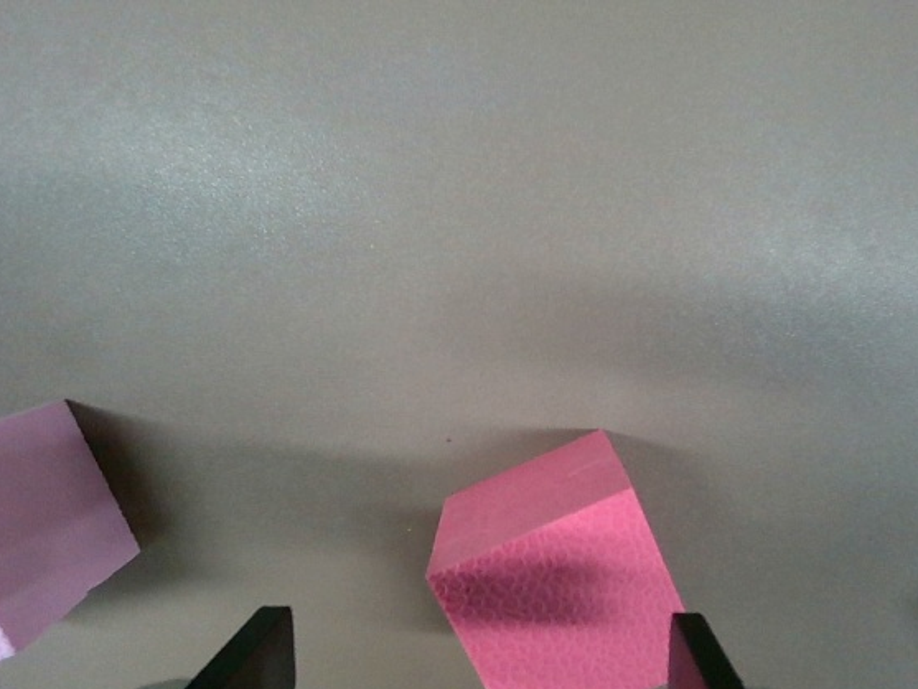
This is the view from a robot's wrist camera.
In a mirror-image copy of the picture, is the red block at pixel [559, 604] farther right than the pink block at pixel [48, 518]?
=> no
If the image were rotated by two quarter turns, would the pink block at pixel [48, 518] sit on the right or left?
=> right
